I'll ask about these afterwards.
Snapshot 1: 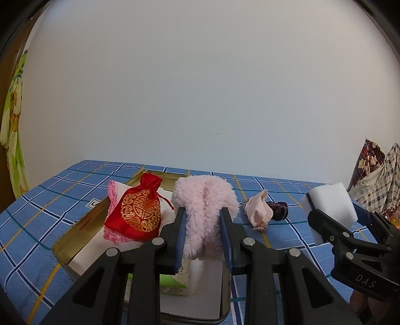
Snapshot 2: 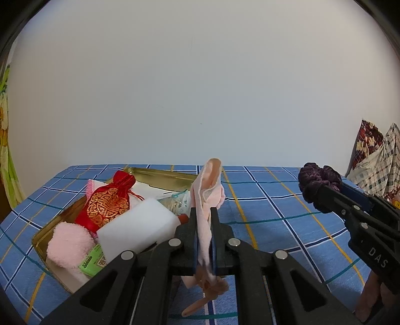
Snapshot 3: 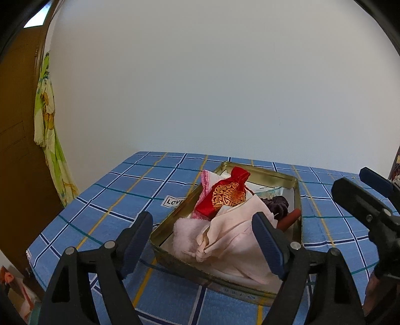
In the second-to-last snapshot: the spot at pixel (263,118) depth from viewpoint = 47.9 centimetres
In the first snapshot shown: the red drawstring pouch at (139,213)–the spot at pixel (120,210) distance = 2.7 centimetres
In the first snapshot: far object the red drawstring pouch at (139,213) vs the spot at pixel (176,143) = the spot at pixel (176,143)
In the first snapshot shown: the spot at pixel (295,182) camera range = 54.1 centimetres
